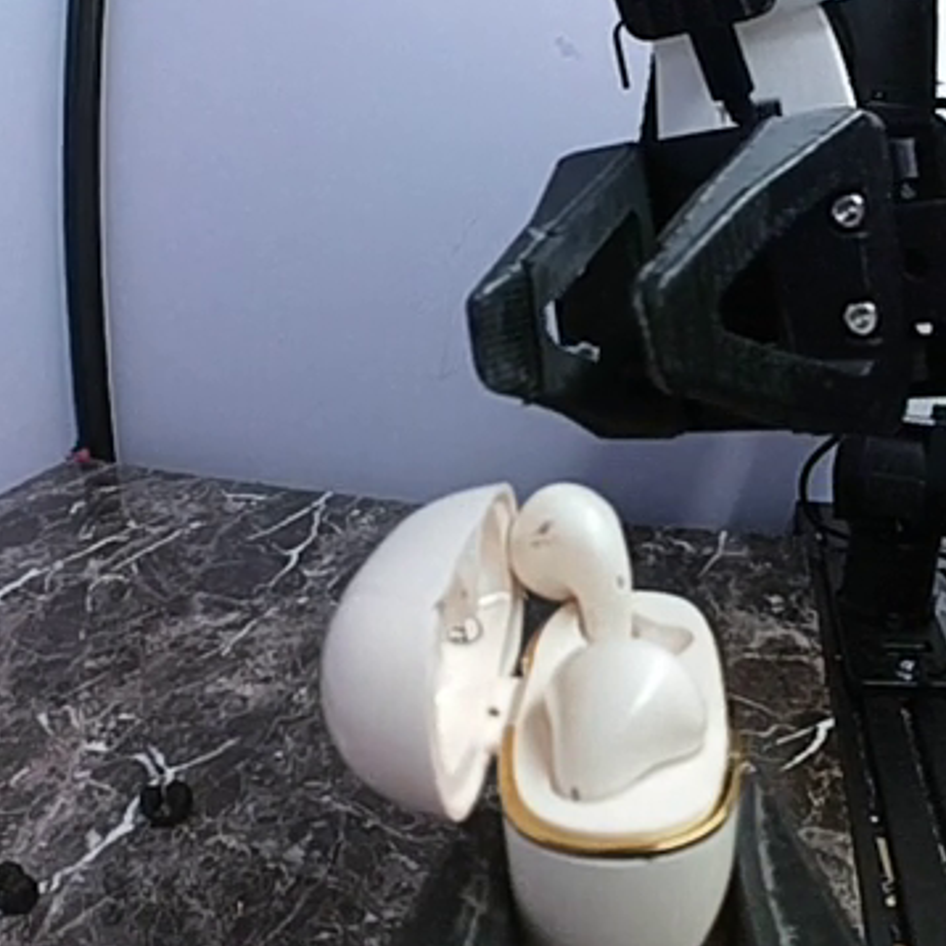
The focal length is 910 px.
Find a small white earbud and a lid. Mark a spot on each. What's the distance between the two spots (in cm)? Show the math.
Small white earbud: at (566, 535), depth ~ 8.8 cm
Lid: at (426, 627), depth ~ 7.3 cm
Offset in the image plane ~ 1.2 cm
Depth offset = 8.8 - 7.3 = 1.5 cm
Straight-line distance = sqrt(offset in the image plane**2 + depth offset**2) = sqrt(1.2**2 + 1.5**2) = 1.9 cm
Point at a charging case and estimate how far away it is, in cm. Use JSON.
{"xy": [432, 685], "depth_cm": 7.0}
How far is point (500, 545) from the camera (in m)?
0.091
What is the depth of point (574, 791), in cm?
7.1
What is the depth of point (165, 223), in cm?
83.3
